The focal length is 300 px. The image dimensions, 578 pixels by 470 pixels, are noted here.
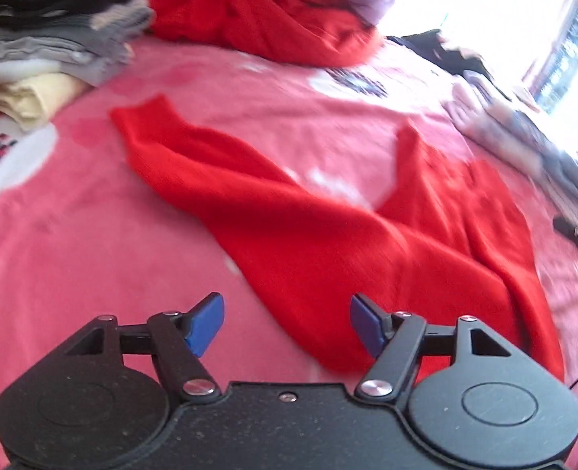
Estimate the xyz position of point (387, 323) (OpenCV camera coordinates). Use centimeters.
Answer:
(3.5, 3.2, 10.0)

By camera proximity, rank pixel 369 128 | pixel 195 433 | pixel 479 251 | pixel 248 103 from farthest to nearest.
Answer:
1. pixel 369 128
2. pixel 248 103
3. pixel 479 251
4. pixel 195 433

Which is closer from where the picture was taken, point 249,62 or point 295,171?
point 295,171

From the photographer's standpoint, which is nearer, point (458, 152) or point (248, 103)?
point (248, 103)

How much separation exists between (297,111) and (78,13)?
0.28 meters

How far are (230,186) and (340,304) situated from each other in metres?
0.10

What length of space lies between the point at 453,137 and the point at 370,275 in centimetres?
37.4

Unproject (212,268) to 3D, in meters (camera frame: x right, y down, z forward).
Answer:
(-0.051, 0.023, 0.195)

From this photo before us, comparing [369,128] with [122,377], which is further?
[369,128]

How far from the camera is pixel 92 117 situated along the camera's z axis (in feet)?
0.78

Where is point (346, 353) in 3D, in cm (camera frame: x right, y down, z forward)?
(3.4, 7.1, 16.8)

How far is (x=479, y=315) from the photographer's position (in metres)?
0.20

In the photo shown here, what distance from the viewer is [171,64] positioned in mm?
335

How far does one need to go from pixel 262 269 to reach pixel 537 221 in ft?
1.50

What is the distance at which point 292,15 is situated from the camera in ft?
1.30

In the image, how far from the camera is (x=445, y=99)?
52.1 cm

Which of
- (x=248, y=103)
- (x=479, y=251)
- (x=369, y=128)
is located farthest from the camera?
(x=369, y=128)

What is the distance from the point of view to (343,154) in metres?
0.30

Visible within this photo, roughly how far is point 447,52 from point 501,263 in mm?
930

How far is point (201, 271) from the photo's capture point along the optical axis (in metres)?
0.19

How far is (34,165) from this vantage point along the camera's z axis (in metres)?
0.19

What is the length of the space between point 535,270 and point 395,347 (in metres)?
0.32

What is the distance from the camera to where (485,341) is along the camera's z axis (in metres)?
0.08
